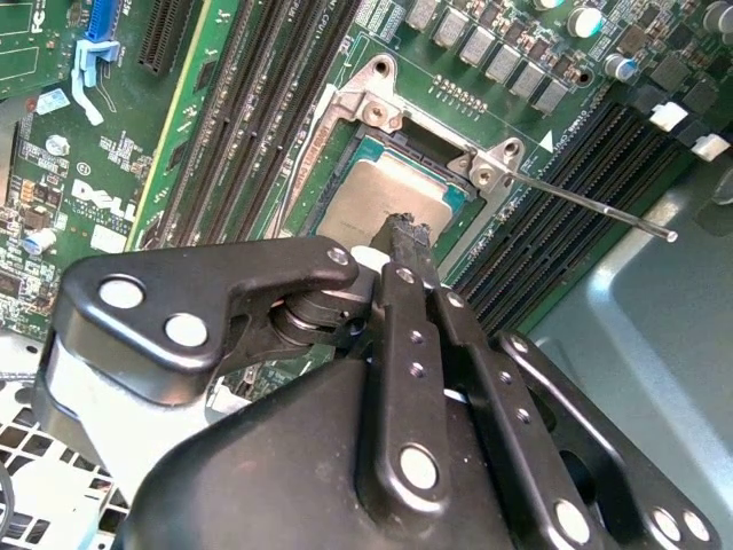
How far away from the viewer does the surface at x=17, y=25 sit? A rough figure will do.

~11cm.

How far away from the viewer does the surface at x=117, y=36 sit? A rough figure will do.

~15cm.

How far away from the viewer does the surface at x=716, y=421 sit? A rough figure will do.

~13cm.

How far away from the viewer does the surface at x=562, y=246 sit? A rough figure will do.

~19cm.

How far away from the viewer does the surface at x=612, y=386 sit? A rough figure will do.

~16cm.

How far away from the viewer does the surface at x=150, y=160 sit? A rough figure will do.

~17cm.

